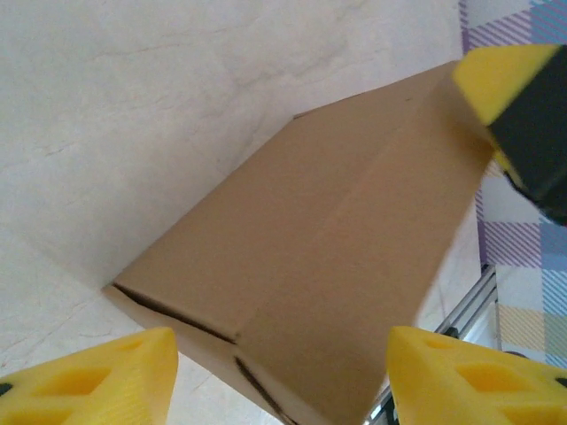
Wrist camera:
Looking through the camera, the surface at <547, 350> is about 64.8 cm away.
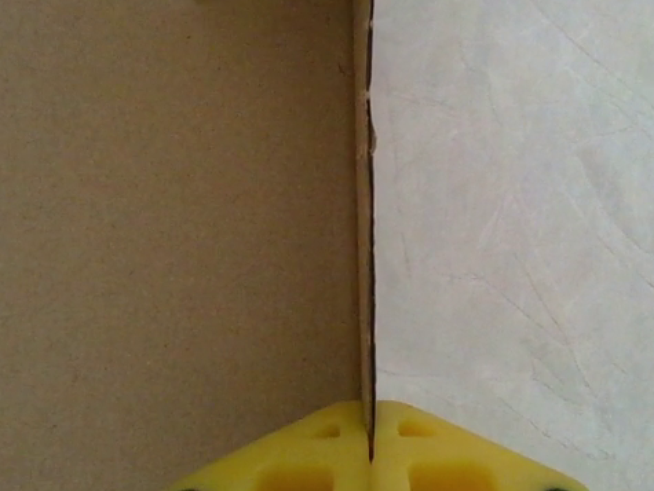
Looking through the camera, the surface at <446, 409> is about 17.0 cm away.
